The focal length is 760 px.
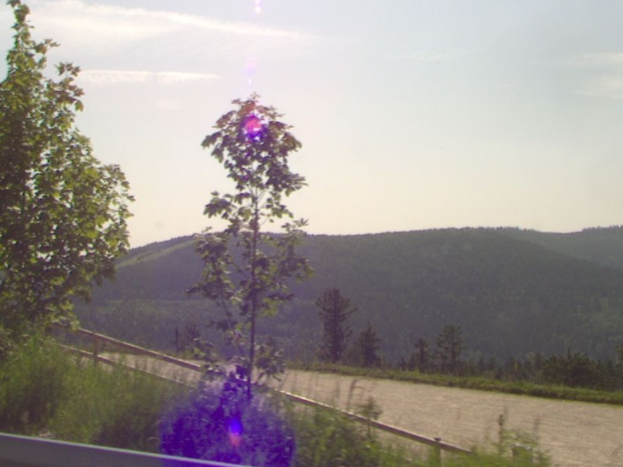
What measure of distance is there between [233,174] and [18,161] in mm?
2633

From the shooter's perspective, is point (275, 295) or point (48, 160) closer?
point (275, 295)

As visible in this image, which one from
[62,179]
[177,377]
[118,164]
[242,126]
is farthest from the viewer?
[177,377]

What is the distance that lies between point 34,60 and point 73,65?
0.53 meters

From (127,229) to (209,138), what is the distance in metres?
3.03

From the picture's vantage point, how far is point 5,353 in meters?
6.90

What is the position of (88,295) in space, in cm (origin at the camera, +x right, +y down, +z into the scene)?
(-292, 78, 966)

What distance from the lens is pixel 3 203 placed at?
8.55 meters

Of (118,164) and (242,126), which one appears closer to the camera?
(242,126)

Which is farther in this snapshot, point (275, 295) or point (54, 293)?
point (54, 293)

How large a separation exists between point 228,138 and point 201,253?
1659mm

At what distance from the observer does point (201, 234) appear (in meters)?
9.31

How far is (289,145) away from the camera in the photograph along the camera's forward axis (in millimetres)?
8883

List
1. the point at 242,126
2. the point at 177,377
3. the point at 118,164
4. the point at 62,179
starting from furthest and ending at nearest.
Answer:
the point at 177,377 > the point at 118,164 > the point at 62,179 > the point at 242,126

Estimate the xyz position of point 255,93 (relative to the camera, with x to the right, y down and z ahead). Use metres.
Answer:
(-0.63, -1.50, 8.36)

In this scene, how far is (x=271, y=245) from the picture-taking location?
28.2 ft

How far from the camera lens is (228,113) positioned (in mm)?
8832

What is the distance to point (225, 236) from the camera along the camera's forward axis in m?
9.34

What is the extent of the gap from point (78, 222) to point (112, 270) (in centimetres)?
101

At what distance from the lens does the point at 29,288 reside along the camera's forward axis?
9128mm

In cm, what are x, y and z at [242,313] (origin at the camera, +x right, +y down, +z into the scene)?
(-79, 86, 851)

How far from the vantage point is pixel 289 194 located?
29.3 ft

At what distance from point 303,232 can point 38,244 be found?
123 inches
